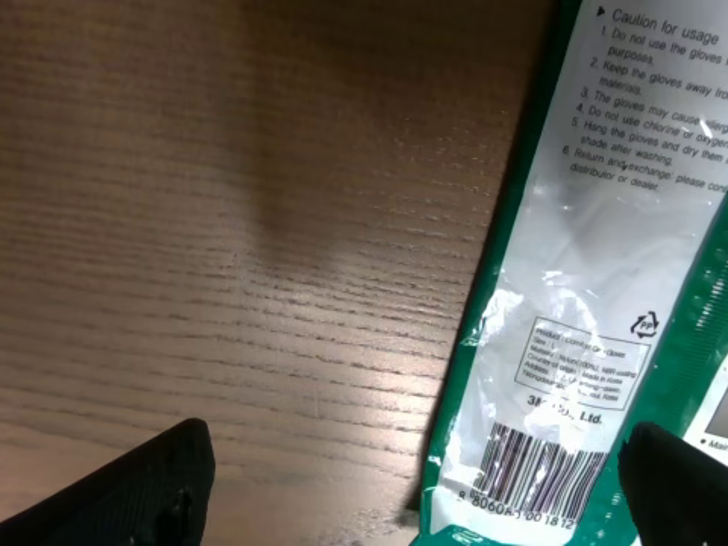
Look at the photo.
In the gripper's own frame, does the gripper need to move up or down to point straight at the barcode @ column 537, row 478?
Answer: down
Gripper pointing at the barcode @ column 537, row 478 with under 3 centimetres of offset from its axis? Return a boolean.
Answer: false
